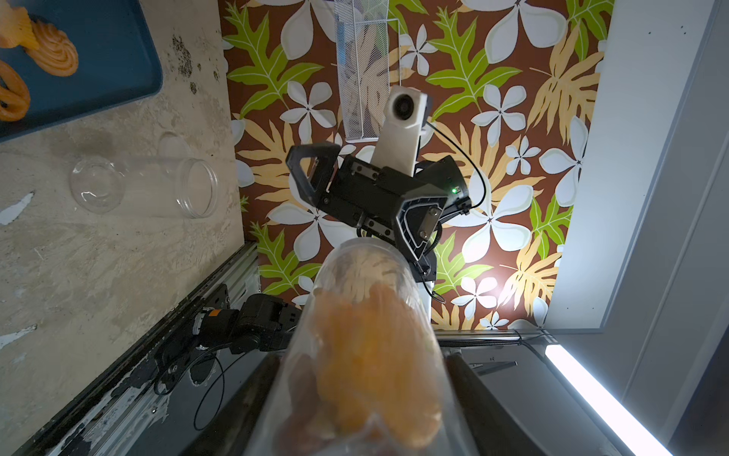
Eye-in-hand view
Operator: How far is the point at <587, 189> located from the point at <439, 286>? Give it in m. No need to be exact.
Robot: 0.50 m
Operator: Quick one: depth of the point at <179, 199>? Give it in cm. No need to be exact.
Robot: 27 cm
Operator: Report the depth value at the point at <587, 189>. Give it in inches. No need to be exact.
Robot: 29 in
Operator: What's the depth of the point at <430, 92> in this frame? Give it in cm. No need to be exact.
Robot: 66 cm
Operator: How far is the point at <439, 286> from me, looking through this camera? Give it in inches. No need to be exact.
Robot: 31 in
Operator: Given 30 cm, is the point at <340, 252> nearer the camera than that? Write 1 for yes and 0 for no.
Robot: 1
